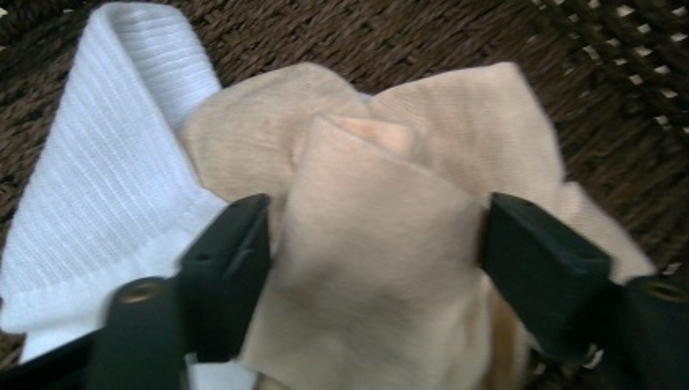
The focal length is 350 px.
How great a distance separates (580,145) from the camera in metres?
0.156

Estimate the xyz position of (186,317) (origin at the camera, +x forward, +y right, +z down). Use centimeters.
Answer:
(6.2, -2.8, 2.2)

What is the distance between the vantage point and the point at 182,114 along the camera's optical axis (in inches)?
4.84

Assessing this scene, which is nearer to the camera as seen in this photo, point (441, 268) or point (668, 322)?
point (668, 322)

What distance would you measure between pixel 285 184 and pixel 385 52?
0.267 ft

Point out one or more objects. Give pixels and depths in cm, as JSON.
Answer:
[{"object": "white ribbed cloth", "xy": [104, 153], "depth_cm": 10.8}, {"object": "beige cloth", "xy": [382, 163], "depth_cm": 9.5}]

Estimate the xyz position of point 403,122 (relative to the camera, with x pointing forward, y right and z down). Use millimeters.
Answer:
(124, 21, -26)

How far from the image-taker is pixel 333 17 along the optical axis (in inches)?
6.03

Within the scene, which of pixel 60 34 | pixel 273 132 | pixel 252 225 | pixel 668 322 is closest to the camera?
pixel 668 322

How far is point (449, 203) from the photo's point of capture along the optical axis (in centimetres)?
9.4

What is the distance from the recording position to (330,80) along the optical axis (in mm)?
120

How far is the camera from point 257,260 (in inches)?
3.13

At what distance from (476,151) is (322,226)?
2.46 inches

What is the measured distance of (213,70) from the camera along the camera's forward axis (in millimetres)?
143

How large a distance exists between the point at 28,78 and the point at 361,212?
141mm

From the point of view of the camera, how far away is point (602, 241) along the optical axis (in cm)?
12.3

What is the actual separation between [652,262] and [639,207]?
24 mm

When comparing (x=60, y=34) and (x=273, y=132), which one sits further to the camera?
(x=60, y=34)
